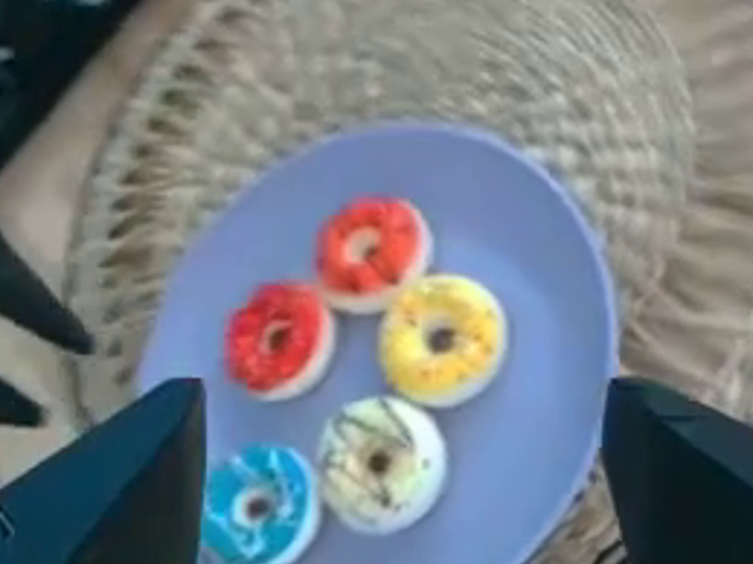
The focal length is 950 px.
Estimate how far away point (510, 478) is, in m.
0.325
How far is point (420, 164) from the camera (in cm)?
38.0
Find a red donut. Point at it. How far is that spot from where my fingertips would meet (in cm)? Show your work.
Where the fingertips would meet: at (426, 428), depth ≈ 10.9 cm
Red donut: at (277, 335), depth ≈ 37.8 cm
Ahead = object depth − fingertip depth = 37.8 − 10.9 = 26.9 cm
Right of the fingertips ≈ -3.3 cm
Down from the fingertips ≈ 0.9 cm
Distance = √(ahead² + right² + down²) = √(26.9² + (-3.3)² + 0.9²) = 27.1 cm
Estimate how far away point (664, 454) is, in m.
0.090
